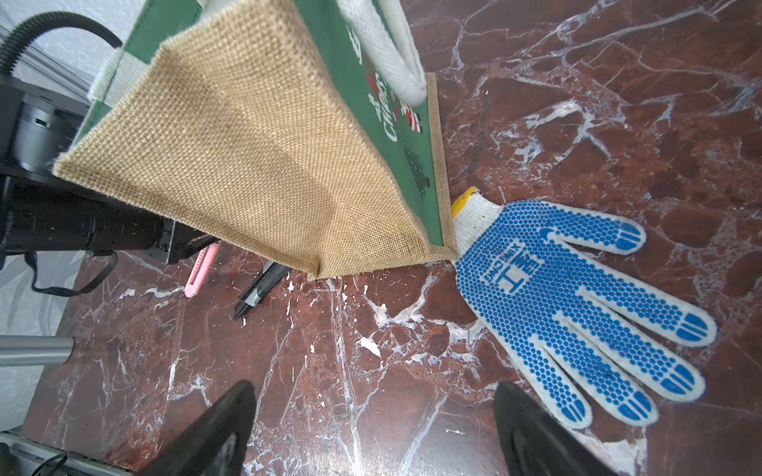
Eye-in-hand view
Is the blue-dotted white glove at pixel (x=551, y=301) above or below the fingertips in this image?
Above
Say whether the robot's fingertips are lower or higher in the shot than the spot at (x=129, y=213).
Lower
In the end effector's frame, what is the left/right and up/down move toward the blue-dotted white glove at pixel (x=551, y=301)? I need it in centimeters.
Right by 15.7 centimeters, then down by 6.3 centimeters
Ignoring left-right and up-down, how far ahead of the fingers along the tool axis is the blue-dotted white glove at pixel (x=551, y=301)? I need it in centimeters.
Approx. 12.7 centimeters
